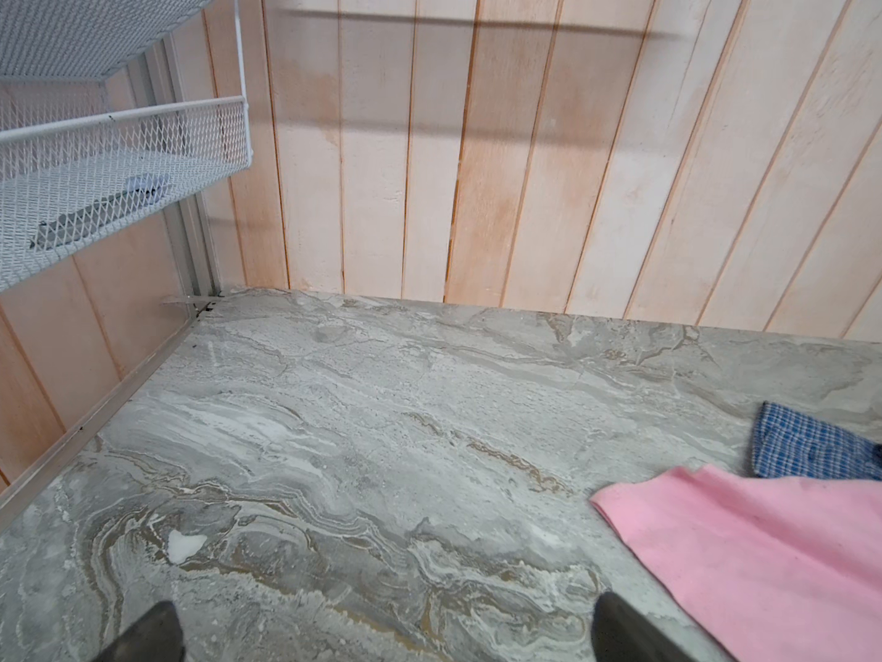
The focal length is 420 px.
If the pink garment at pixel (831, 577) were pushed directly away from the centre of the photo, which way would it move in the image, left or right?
right
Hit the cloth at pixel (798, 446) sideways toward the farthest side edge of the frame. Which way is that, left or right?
left
